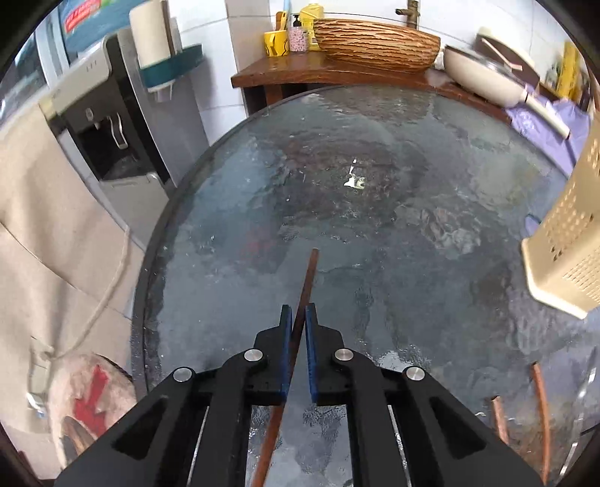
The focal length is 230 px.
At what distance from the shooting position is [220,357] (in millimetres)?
120

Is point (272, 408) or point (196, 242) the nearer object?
point (272, 408)

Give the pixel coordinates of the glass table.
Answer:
(375, 210)

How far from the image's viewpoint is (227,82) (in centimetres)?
51.7

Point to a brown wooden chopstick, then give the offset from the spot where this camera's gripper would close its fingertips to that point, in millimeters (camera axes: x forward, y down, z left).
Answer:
(308,277), offset (15, -18, -6)

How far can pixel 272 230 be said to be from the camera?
16.7 centimetres

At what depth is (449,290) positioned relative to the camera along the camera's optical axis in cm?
13.2

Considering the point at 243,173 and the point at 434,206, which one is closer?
the point at 434,206

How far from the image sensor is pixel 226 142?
0.243 m

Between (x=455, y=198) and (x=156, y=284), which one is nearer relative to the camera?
(x=156, y=284)

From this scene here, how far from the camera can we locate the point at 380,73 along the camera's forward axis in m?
0.410

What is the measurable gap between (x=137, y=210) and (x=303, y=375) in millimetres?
788

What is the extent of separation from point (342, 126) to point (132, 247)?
36.15 inches

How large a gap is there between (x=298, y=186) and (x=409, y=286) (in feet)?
0.391

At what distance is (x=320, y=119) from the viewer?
262 millimetres

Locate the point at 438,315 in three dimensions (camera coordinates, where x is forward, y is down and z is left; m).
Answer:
(0.124, 0.041, -0.089)

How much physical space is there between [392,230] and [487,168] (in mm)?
200

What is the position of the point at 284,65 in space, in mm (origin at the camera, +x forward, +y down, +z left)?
(476, -509, 41)

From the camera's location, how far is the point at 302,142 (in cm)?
23.0
